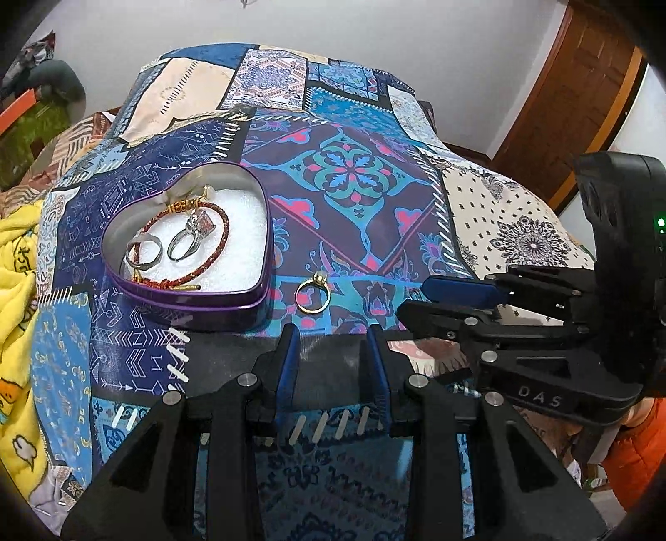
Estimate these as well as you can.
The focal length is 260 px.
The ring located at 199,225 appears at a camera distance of 12.2 cm.
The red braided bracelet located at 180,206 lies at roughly 12.7 cm from the camera.
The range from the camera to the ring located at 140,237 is 11.0 cm.
